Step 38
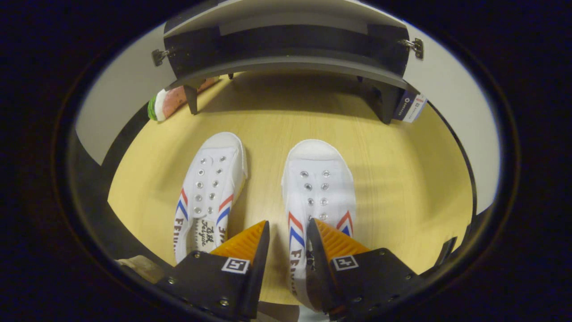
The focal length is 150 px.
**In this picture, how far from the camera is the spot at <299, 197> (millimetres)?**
About 146 mm.

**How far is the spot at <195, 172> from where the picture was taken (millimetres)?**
About 160 mm.

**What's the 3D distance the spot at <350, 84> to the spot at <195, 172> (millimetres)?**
About 461 mm.

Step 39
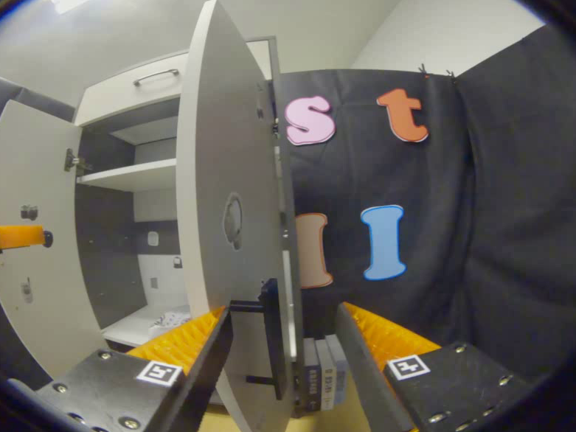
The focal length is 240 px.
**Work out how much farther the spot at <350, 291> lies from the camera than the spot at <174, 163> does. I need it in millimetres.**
About 400 mm.

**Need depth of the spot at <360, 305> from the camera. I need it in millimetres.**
About 800 mm.

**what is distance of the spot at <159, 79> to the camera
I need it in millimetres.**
About 384 mm.

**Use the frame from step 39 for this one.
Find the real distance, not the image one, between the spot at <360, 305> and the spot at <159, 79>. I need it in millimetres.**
About 1003 mm.

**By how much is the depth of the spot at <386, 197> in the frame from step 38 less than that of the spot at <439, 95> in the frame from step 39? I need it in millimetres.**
570 mm.

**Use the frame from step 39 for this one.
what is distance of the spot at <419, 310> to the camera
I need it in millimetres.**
About 765 mm.

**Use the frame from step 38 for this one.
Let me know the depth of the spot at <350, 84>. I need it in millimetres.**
About 340 mm.

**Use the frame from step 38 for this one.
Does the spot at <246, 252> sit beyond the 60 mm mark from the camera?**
Yep.

